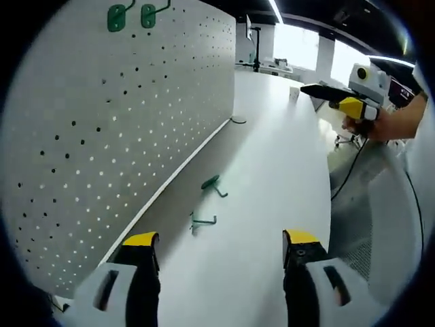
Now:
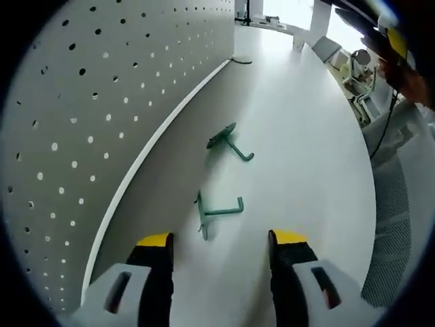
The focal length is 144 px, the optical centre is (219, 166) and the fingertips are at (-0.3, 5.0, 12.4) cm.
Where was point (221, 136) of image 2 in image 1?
[210, 183]
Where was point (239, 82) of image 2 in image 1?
[231, 143]
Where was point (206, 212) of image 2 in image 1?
[194, 220]
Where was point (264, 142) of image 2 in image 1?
[241, 186]
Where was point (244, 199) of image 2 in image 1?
[217, 217]
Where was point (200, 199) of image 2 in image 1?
[193, 214]
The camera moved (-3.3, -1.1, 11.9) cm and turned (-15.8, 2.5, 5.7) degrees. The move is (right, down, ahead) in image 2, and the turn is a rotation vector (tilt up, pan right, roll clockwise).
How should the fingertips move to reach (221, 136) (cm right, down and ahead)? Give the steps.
Same point in image 1: (210, 183)
Lens distortion: small
With the camera's turn undone = (210, 183) rotated by (15.8, -2.5, -5.7) degrees = (203, 144)
Parallax in x = 203 − 221 = -18 px
Pixels from centre = 203 − 219 = -16 px
Depth = (focal length × move right − pixels from centre × move ahead) / parallax = (144 × (-3.3) − (-16) × 11.9) / (-18) = (-475.2 − (-190.4)) / (-18) = -284.8 / (-18) = 15.8 cm
Right of the camera = (x − centre x) × depth / focal length = (221 − 219) × 15.8 / 144 = 0.2 cm
Down from the camera = (y − centre y) × depth / focal length = (136 − 166) × 15.8 / 144 = -3.3 cm
Offset = (right, down, depth) − fingertips = (0.2, -3.3, 15.8) − (-0.3, 5.0, 12.4) = (0.5, -8.3, 3.4) cm
Between the fingers? no
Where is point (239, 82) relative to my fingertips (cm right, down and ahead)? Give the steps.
Same point in image 1: (231, 143)
Lens distortion: too large to triangulate
Estimated depth ≈ 24.4 cm
Right of the camera ≈ 3.9 cm
Down from the camera ≈ -16.1 cm
Offset = (right, down, depth) − fingertips = (3.9, -16.1, 24.4) − (-0.3, 5.0, 12.4) = (4.2, -21.1, 12.0) cm
Between the fingers? no
